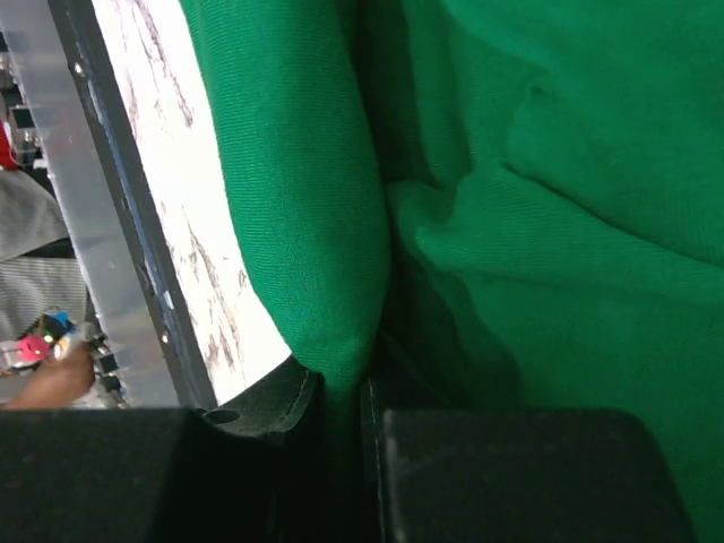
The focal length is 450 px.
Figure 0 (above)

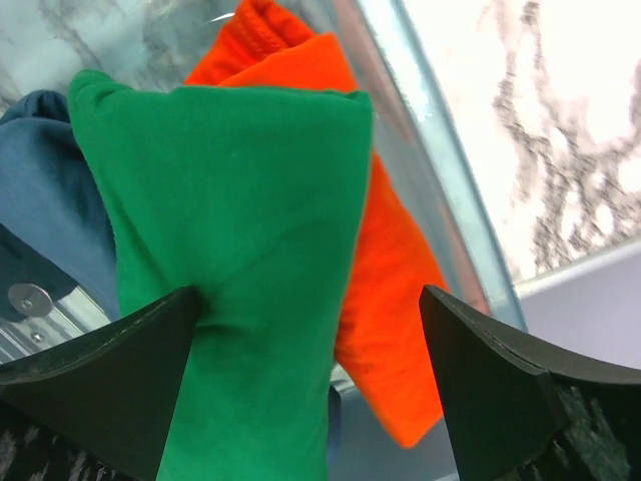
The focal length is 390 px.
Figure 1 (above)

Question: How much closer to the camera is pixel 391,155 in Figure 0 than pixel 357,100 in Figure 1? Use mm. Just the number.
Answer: 26

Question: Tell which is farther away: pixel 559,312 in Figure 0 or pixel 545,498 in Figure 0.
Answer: pixel 559,312 in Figure 0

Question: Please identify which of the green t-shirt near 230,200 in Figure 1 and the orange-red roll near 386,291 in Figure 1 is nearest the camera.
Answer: green t-shirt

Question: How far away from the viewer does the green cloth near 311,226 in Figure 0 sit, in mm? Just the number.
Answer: 96

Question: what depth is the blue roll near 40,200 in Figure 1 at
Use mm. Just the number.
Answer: 166

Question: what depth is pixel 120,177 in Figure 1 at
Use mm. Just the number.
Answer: 134

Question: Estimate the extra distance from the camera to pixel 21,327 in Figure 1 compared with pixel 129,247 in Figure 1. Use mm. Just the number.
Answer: 149

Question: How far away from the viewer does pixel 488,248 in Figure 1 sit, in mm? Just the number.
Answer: 169

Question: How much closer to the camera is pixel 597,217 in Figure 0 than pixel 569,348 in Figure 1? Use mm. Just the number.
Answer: 224

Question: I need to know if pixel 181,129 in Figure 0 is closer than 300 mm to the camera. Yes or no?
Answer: yes

